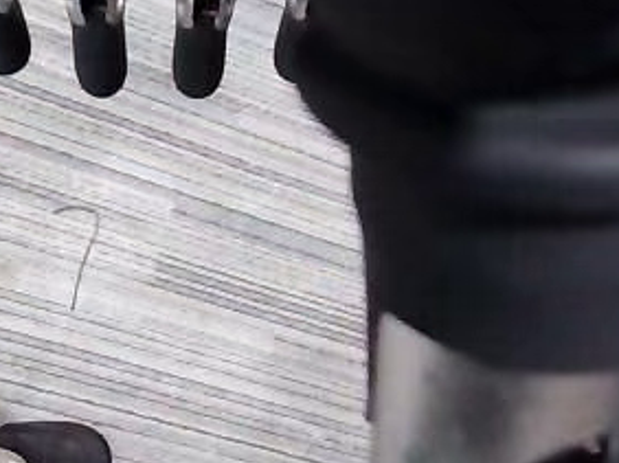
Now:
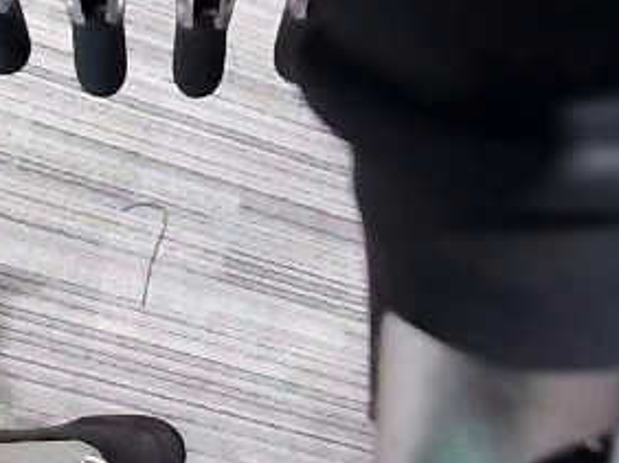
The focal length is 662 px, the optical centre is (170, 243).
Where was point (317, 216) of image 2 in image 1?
[249, 221]
